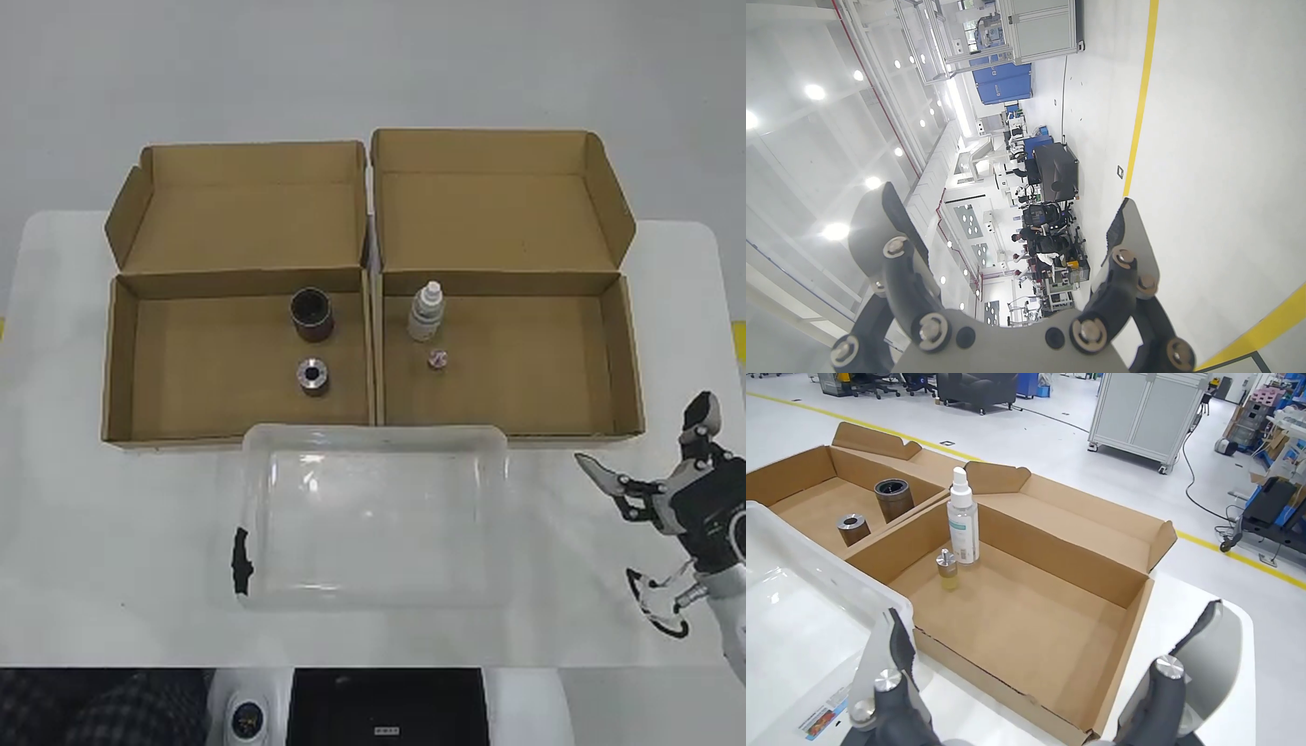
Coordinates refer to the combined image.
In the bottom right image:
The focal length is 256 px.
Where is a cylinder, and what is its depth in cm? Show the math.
Position in the image: (894, 499)
Edge pixels: (879, 504), (910, 492)
Size in pixels = sqrt((910 - 879)**2 + (504 - 492)**2) = 33 px
Physical size ~ 5.0 cm
Depth = focal length * physical size / size in pixels = 256 * 5.0 / 33 = 38.8 cm
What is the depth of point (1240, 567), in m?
1.588
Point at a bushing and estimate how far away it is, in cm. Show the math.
Position in the image: (852, 528)
Edge pixels: (840, 535), (865, 522)
Size in pixels = sqrt((865 - 840)**2 + (535 - 522)**2) = 28 px
Physical size ~ 3.8 cm
Depth = focal length * physical size / size in pixels = 256 * 3.8 / 28 = 34.7 cm
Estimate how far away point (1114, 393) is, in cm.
251.3
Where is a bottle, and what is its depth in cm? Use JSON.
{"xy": [960, 521], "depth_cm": 33.7}
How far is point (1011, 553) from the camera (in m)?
0.424
